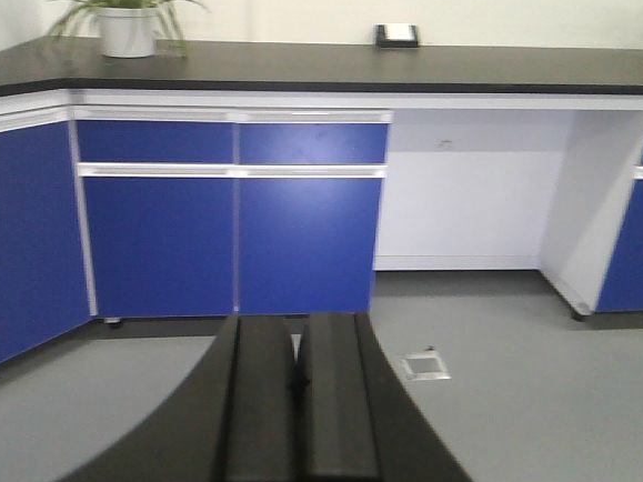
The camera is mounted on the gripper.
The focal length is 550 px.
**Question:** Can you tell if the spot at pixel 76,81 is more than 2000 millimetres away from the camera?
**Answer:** No.

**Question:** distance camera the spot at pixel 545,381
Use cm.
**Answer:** Approx. 154.4 centimetres.

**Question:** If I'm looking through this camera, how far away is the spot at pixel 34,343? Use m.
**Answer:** Approx. 1.427 metres.

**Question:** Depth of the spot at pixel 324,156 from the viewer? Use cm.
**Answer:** Approx. 140.5 centimetres.

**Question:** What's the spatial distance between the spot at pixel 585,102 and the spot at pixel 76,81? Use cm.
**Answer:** Approx. 123.5 centimetres.

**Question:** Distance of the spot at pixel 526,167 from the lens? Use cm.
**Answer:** Approx. 186.8 centimetres.

